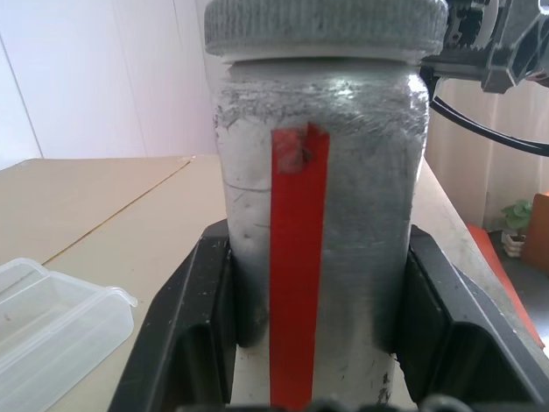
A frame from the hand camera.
1. Compute the depth of the spot at pixel (112, 202) in camera coordinates.
47.2 cm or so.
2. Which is at less depth: the spot at pixel (399, 175) or the spot at pixel (38, 294)?
The spot at pixel (399, 175), it seems.
3. What's the range from the camera to the spot at pixel (354, 281)?
Roughly 6.5 cm from the viewpoint.
4. Quick one: depth of the spot at pixel (406, 40)?
The spot at pixel (406, 40) sits about 5.8 cm away.
5. Depth of the spot at pixel (358, 371) from the viewer?
About 7.5 cm from the camera.
6. camera to the spot at pixel (390, 208) distance pls
Estimated at 6.2 cm.
